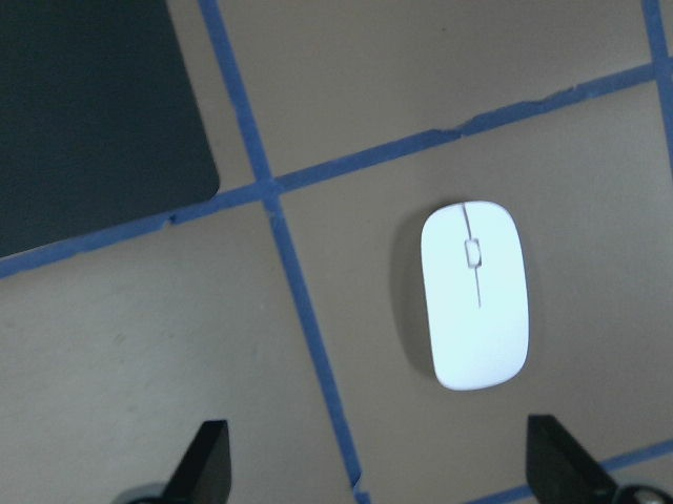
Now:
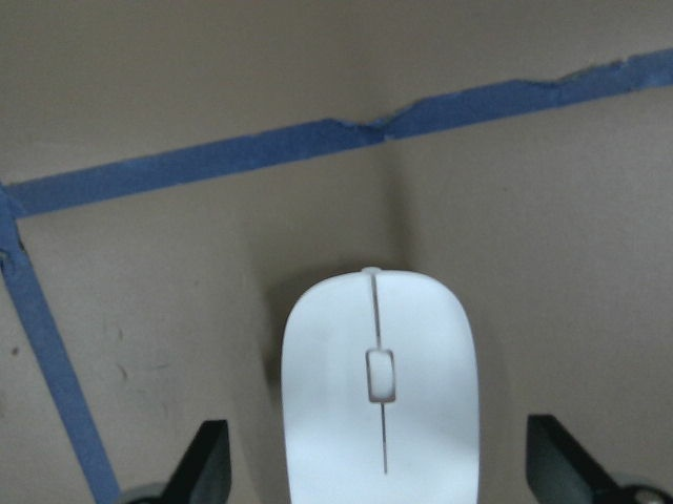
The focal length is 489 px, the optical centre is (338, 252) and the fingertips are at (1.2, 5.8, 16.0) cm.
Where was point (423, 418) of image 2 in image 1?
[496, 274]
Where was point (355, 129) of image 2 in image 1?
[446, 133]
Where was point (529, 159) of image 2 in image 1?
[533, 140]
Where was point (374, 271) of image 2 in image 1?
[462, 202]
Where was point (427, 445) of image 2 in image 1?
[500, 289]
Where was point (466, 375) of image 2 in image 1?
[516, 250]
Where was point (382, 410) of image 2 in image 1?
[475, 271]
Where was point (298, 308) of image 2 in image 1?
[426, 224]
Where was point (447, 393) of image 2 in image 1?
[507, 260]
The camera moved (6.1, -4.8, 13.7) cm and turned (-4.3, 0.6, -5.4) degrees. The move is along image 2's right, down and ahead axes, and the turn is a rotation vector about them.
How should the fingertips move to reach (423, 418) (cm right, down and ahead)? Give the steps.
Same point in image 1: (496, 274)
Lens distortion: small
Without the rotation = (496, 274) rotated by (4.3, -0.6, 5.4) degrees = (489, 252)
Disparity in y = 252 − 418 = -166 px
Pixels from centre = 252 − 252 = 0 px
Depth = (focal length × move down − pixels from centre × move ahead) / disparity = (489 × (-4.8) − 0 × 13.7) / (-166) = (-2347.2 − 0) / (-166) = -2347.2 / (-166) = 14.1 cm
Right of the camera = (x − centre x) × depth / focal length = (423 − 338) × 14.1 / 489 = 2.5 cm
Down from the camera = (y − centre y) × depth / focal length = (418 − 252) × 14.1 / 489 = 4.8 cm
Offset = (right, down, depth) − fingertips = (2.5, 4.8, 14.1) − (1.2, 5.8, 16.0) = (1.3, -1.0, -1.9) cm
Between the fingers? maybe
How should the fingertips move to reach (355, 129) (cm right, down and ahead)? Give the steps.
Same point in image 1: (446, 133)
Lens distortion: small
Without the rotation = (446, 133) rotated by (4.3, -0.6, 5.4) degrees = (455, 104)
Disparity in x = 455 − 355 = 100 px
Pixels from centre = 455 − 338 = 117 px
Depth = (focal length × move right − pixels from centre × move ahead) / disparity = (489 × 6.1 − 117 × 13.7) / 100 = (2982.9 − 1602.9) / 100 = 1380 / 100 = 13.8 cm
Right of the camera = (x − centre x) × depth / focal length = (355 − 338) × 13.8 / 489 = 0.5 cm
Down from the camera = (y − centre y) × depth / focal length = (129 − 252) × 13.8 / 489 = -3.5 cm
Offset = (right, down, depth) − fingertips = (0.5, -3.5, 13.8) − (1.2, 5.8, 16.0) = (-0.7, -9.3, -2.2) cm
Between the fingers? no
